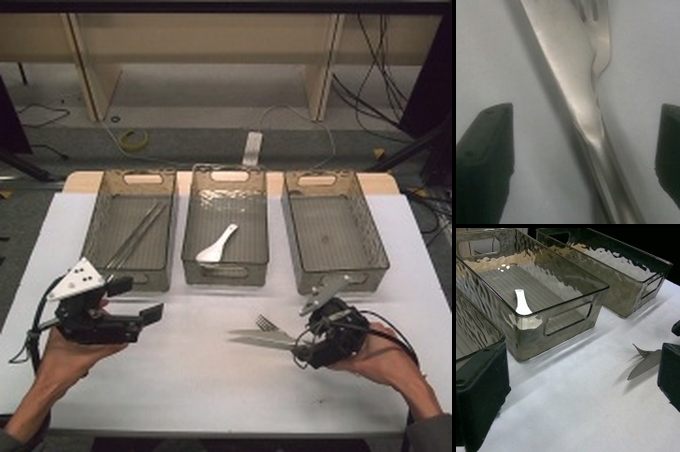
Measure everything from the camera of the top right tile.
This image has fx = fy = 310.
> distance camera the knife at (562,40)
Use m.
0.135 m from the camera.
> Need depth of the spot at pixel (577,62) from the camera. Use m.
It's 0.133 m away.
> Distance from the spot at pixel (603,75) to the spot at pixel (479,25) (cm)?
Roughly 6.1 cm.
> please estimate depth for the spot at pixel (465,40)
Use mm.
Somewhere near 141 mm.
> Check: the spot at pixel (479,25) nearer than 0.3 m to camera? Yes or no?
Yes.
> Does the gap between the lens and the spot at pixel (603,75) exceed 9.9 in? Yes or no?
No.
